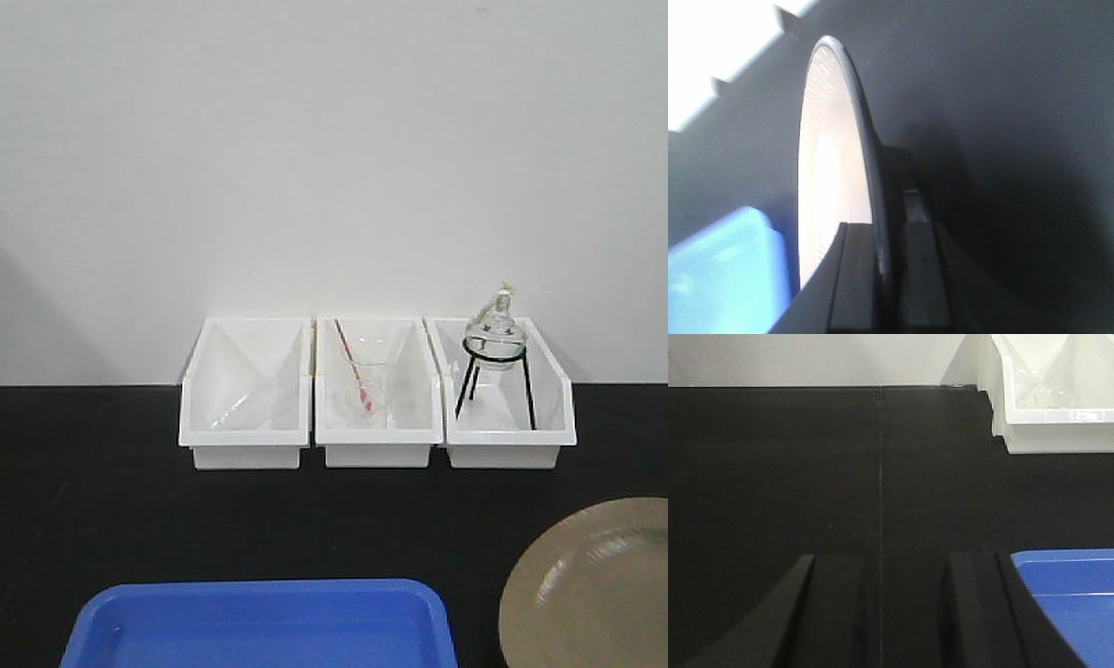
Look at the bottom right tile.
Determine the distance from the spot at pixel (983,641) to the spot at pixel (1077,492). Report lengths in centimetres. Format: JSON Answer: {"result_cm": 54.6}
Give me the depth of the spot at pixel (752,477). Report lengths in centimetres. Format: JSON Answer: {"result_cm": 62.2}
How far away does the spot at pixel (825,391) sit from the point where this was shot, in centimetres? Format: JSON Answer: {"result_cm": 80.7}
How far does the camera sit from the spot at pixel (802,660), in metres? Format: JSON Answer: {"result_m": 0.084}
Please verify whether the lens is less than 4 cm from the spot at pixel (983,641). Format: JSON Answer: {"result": false}
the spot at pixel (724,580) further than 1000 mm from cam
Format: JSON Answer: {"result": false}
